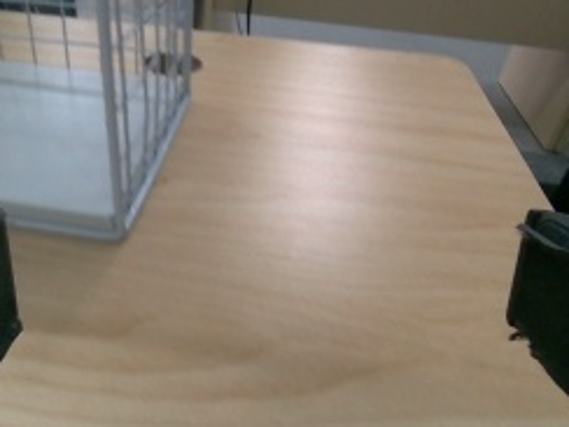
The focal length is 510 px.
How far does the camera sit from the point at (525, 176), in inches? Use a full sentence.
The point at (525, 176) has a depth from the camera of 12.5 inches.
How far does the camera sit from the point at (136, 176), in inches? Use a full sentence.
The point at (136, 176) has a depth from the camera of 10.0 inches.
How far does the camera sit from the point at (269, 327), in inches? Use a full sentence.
The point at (269, 327) has a depth from the camera of 8.2 inches.
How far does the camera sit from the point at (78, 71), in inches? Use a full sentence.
The point at (78, 71) has a depth from the camera of 14.2 inches.
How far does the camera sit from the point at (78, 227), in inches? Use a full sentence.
The point at (78, 227) has a depth from the camera of 9.2 inches.
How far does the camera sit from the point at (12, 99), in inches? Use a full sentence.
The point at (12, 99) has a depth from the camera of 12.5 inches.
